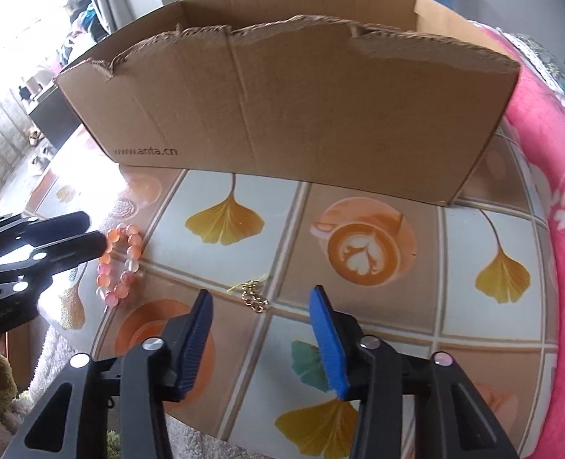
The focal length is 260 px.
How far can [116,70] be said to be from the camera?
110 mm

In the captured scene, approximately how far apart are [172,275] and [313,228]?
9.2 centimetres

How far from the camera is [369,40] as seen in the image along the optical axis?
8.1cm

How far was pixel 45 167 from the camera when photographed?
1028 mm

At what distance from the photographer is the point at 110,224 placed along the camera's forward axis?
0.578 ft

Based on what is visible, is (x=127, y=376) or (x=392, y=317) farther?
(x=392, y=317)

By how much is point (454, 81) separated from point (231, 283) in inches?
6.21

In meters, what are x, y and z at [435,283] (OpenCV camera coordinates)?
(0.092, 0.032, 0.132)

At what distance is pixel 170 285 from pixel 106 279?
0.053 metres

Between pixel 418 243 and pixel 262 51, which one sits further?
pixel 418 243

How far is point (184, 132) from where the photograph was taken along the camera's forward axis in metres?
0.157

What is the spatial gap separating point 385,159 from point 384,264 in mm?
61

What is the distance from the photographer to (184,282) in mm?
146

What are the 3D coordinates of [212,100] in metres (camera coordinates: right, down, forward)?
(-0.038, -0.073, 0.129)

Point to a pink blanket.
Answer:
[555, 207]

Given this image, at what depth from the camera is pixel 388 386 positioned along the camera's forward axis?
0.187 ft

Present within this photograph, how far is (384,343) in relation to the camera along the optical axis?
0.248 ft

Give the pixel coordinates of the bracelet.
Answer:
(118,267)

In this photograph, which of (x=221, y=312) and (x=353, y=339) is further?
(x=221, y=312)

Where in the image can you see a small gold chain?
[254, 299]
